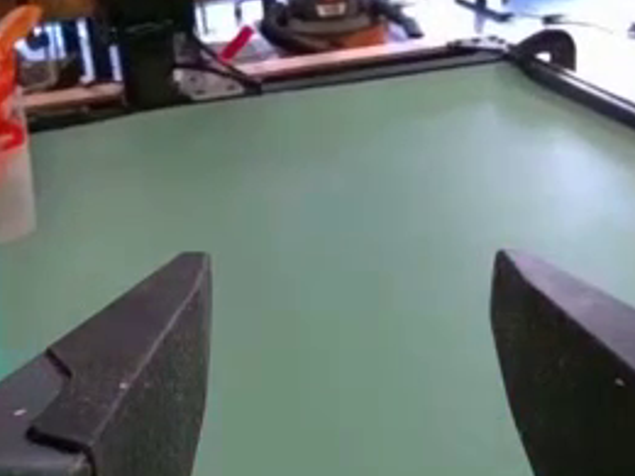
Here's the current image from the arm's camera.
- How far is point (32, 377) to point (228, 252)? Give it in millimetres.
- 446 millimetres
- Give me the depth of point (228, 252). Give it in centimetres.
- 51.5 centimetres
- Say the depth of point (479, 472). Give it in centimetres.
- 33.1 centimetres
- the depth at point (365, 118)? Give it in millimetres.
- 731 millimetres
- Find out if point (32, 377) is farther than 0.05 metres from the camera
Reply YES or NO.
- YES
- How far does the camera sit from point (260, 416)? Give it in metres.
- 0.370 metres
